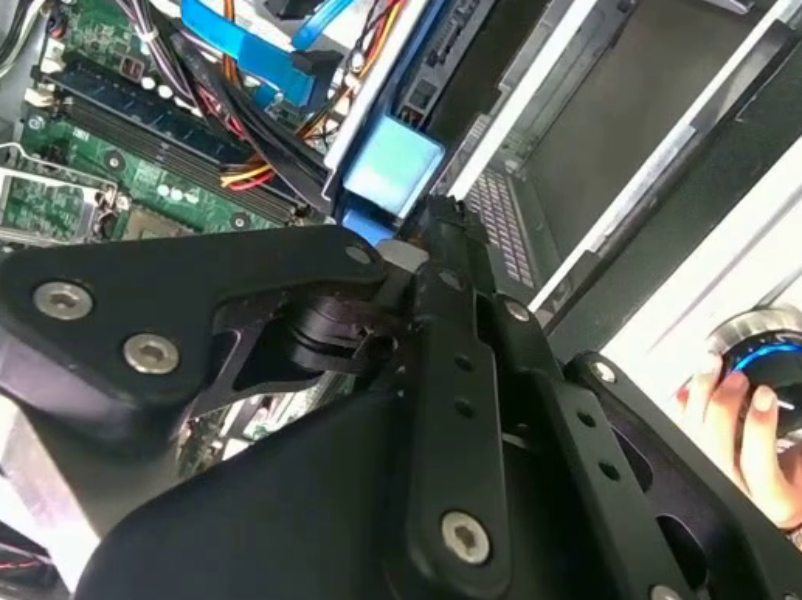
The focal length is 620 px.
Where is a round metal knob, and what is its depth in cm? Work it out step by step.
Pixel: (770, 354)
Edge pixels: (749, 310), (800, 428)
Size in pixels = √((800 − 749)² + (428 − 310)²) = 129 px
Actual size ≈ 7.7 cm
Depth = focal length × actual size ÷ size in pixels = 620 × 7.7 ÷ 129 = 37.0 cm
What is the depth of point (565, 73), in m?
0.318
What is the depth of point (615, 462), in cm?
8.6
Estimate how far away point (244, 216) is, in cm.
35.3
